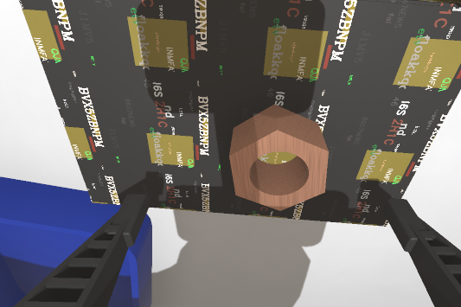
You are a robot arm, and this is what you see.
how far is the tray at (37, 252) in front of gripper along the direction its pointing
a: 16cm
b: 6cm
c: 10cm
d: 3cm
b
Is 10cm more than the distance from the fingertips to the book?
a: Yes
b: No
a
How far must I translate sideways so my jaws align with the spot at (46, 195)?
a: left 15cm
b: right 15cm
a
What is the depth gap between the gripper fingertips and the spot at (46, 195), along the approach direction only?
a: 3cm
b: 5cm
b
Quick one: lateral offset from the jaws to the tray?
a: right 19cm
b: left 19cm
b
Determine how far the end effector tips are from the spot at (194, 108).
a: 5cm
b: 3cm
a
